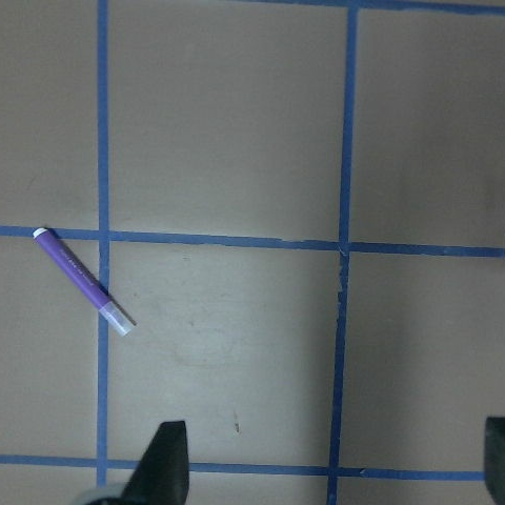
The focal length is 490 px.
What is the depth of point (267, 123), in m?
0.483
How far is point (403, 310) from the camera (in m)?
0.503
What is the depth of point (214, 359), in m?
0.502
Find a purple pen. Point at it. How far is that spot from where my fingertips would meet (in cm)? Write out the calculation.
Where the fingertips would meet: at (333, 429), depth ≈ 16.0 cm
Purple pen: at (59, 253), depth ≈ 47.9 cm
Forward = object depth - fingertip depth = 47.9 - 16.0 = 31.9 cm
Right of the fingertips ≈ -24.4 cm
Down from the fingertips ≈ -5.9 cm
Total distance = sqrt(forward^2 + right^2 + down^2) = sqrt(31.9^2 + (-24.4)^2 + (-5.9)^2) = 40.6 cm
